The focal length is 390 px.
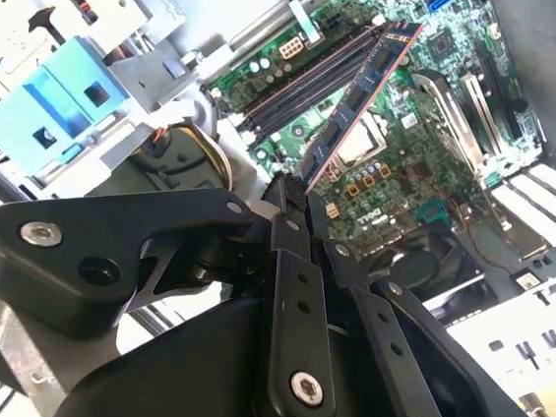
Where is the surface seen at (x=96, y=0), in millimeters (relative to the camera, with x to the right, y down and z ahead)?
(-93, -107, 201)

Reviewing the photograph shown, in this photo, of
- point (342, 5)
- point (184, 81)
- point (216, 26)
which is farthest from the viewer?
point (216, 26)

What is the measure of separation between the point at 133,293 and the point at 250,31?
13.20 inches

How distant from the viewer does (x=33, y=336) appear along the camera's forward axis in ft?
0.207

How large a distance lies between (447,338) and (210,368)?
6.5 cm

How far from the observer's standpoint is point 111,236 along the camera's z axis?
0.077 metres

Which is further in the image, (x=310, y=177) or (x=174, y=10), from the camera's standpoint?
(x=174, y=10)

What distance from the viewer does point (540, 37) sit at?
29.9 centimetres

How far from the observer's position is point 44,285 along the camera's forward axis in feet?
0.206

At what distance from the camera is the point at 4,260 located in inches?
2.47

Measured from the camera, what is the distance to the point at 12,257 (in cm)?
6.3

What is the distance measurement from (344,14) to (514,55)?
0.513 ft

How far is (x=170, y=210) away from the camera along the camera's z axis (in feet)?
0.307

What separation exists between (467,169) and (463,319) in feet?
0.408

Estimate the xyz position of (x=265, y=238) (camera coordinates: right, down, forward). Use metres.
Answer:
(-0.004, 0.009, 0.112)

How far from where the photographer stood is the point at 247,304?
0.085 m

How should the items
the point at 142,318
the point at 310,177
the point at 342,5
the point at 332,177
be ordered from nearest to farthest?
the point at 310,177, the point at 142,318, the point at 342,5, the point at 332,177

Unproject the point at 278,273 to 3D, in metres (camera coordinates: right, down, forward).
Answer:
(0.000, 0.015, 0.087)

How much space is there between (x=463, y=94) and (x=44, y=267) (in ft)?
1.260

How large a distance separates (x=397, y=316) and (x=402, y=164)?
0.315m

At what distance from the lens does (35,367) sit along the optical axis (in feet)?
0.204

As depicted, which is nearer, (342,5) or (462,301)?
(462,301)
